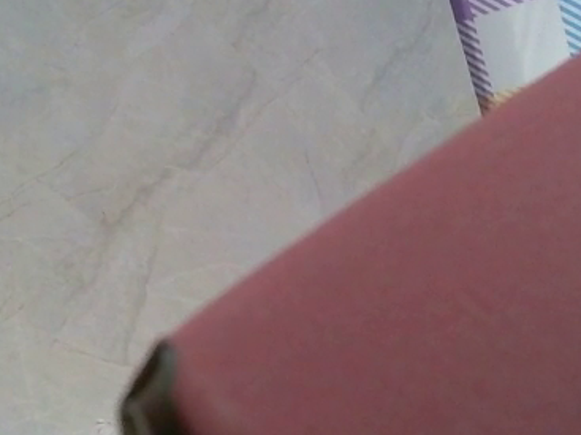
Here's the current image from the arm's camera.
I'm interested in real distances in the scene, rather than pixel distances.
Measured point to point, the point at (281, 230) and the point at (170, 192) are 3.7 inches apart.
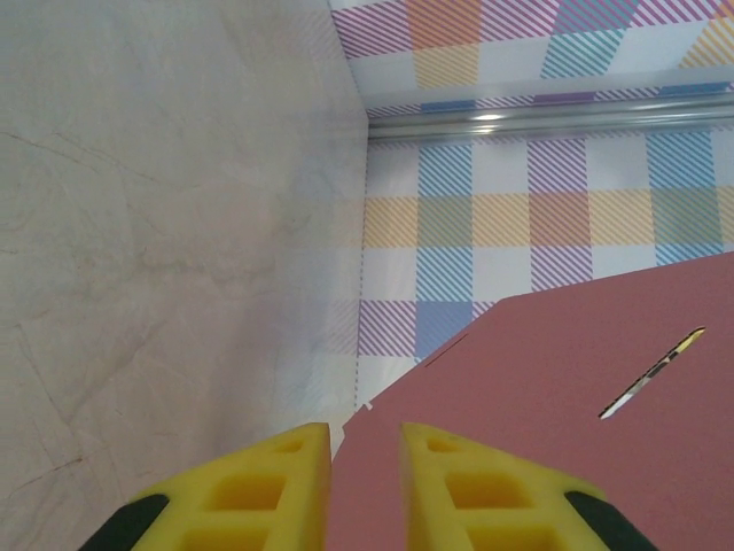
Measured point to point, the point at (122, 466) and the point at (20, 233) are 4.1 inches apart.
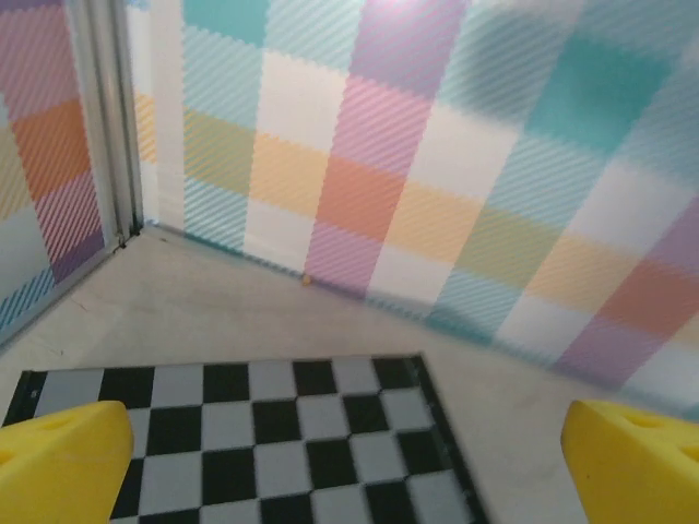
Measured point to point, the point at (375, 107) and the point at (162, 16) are 9.2 inches apart.
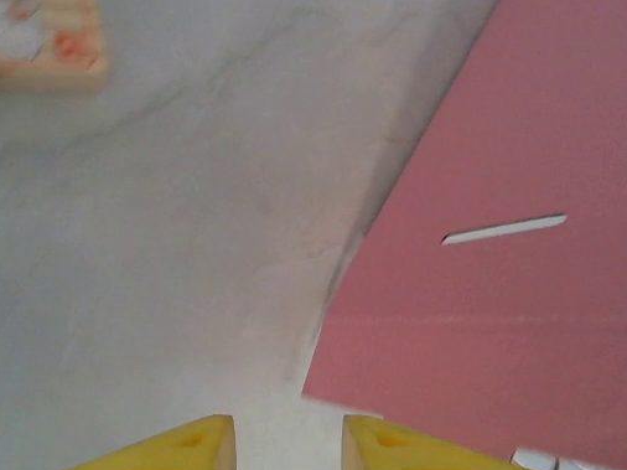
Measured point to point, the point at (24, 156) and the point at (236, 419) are 4.2 inches apart.
